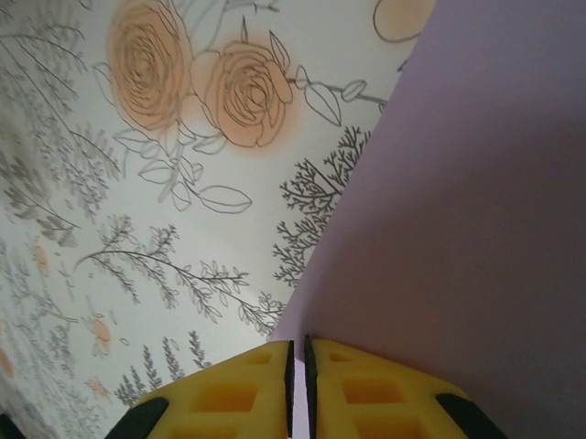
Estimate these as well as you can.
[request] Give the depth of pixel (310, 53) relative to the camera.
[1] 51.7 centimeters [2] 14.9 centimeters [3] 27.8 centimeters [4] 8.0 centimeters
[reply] [4]
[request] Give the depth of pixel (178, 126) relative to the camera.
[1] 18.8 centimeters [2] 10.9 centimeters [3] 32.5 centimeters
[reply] [2]
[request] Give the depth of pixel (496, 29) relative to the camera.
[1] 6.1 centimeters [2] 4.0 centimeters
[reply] [1]
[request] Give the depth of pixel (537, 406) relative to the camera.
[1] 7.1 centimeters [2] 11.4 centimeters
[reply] [1]
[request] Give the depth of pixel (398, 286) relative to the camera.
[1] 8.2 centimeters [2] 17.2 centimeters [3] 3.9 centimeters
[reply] [1]
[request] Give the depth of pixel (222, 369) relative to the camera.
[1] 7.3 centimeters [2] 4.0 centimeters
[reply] [1]
